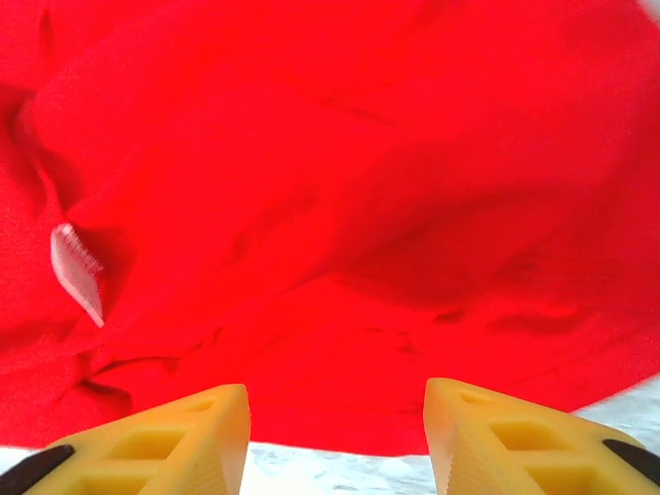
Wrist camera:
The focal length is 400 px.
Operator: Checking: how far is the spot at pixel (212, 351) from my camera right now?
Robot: Around 197 mm.
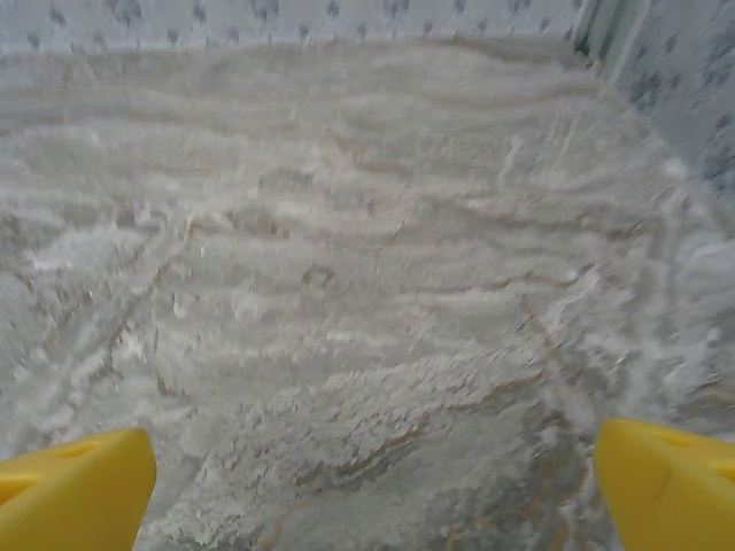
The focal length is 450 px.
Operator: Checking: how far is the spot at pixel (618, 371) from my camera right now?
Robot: Around 185 mm.
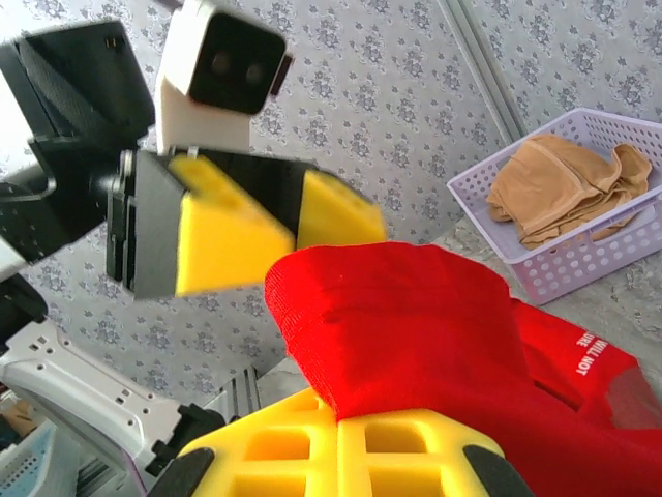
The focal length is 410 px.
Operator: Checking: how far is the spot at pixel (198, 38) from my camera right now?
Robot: Around 170 mm.
